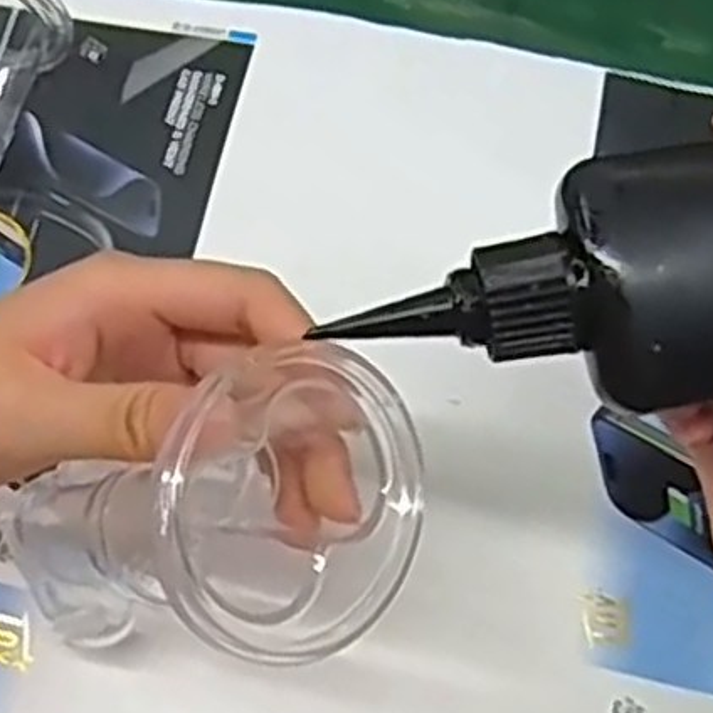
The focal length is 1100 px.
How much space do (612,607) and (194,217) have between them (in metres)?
0.196

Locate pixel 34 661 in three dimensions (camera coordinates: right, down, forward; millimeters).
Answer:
(-102, 95, 357)

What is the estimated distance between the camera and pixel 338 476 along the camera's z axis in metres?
0.286

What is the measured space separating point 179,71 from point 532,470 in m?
0.203

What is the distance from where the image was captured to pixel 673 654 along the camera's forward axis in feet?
1.185

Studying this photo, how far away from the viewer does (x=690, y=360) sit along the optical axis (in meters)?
0.231

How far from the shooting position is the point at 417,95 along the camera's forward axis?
42.8 centimetres

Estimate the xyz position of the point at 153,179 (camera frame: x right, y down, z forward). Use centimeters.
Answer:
(-7.7, -6.8, 40.8)

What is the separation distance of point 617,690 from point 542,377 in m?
0.102

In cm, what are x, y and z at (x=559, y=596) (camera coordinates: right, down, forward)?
(6.4, 7.5, 36.4)

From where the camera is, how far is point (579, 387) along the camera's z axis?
0.388 meters

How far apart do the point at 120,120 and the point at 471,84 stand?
139mm

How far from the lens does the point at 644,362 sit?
9.11 inches

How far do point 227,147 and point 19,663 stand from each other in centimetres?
19.4

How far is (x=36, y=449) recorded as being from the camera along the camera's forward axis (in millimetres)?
262

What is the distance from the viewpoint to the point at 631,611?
0.364 m

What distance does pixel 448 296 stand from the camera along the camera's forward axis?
0.782 feet

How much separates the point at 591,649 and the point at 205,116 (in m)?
0.232
